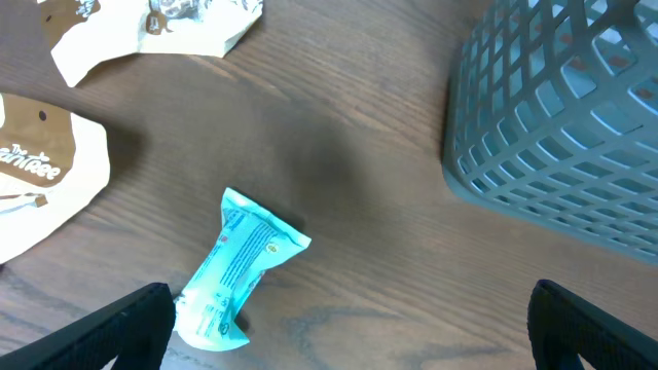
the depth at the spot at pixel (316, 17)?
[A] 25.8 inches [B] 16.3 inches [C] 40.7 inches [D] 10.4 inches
B
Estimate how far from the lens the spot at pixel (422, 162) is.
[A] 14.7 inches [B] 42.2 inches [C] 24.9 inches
A
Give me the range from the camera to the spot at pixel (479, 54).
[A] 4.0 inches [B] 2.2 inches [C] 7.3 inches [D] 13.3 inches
D
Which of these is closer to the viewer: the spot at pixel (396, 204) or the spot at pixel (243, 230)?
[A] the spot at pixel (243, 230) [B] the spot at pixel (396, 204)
A
